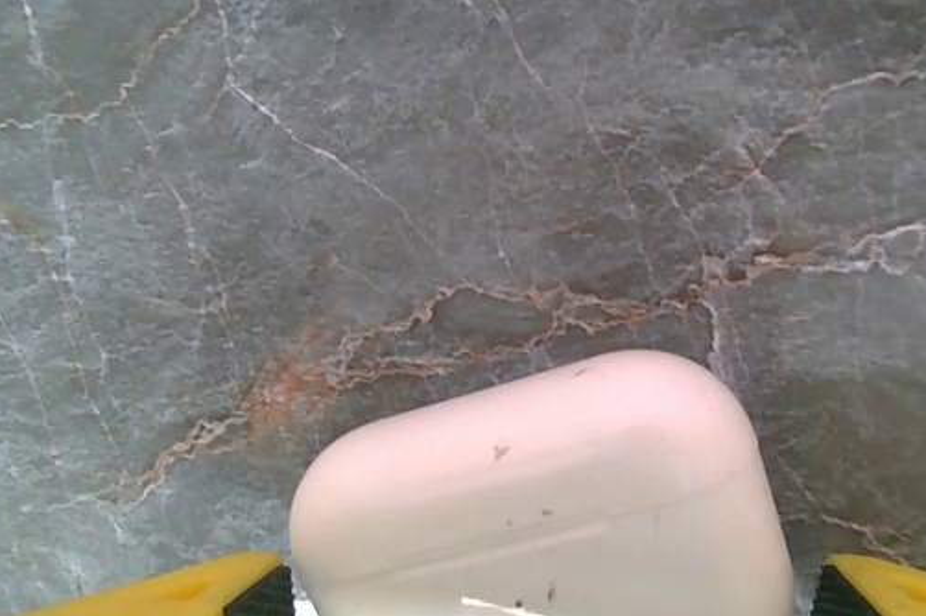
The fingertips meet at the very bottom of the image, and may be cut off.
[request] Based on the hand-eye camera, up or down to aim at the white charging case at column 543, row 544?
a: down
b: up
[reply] b
